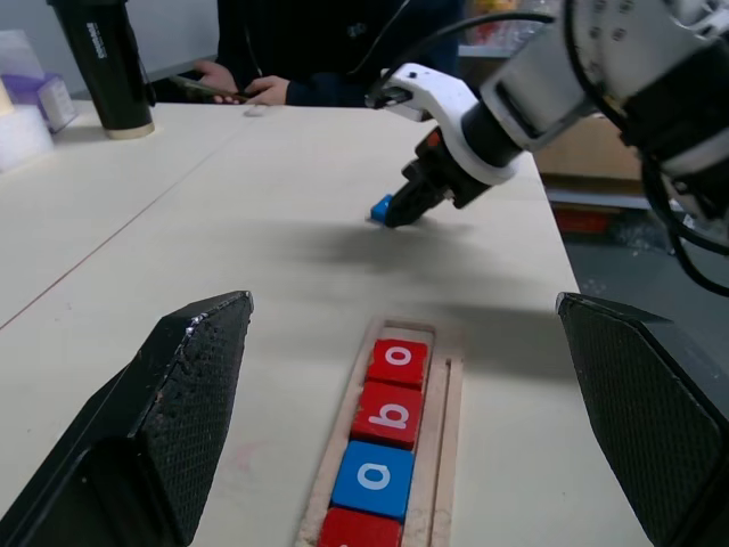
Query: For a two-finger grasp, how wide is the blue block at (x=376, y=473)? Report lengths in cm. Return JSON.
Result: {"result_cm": 3.3}
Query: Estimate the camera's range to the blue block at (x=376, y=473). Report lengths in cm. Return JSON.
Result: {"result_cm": 20.5}
